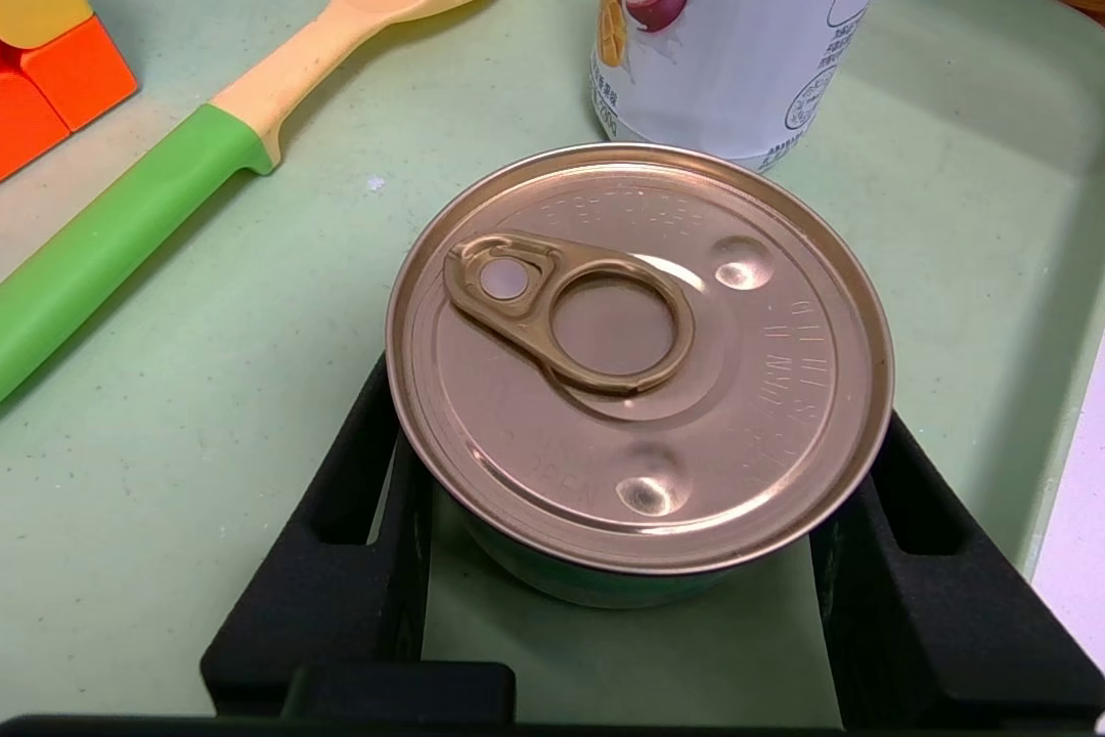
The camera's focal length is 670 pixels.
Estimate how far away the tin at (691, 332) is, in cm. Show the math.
Actual size ≈ 7.4 cm
Edge pixels: (429, 468), (850, 250)
Size in the image = sqrt((850 - 429)^2 + (468 - 250)^2) = 474 px
Depth = focal length * actual size / size in the image = 670 * 7.4 / 474 = 10.5 cm
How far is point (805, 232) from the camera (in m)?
0.111
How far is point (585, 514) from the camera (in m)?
0.090
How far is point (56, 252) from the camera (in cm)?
13.4
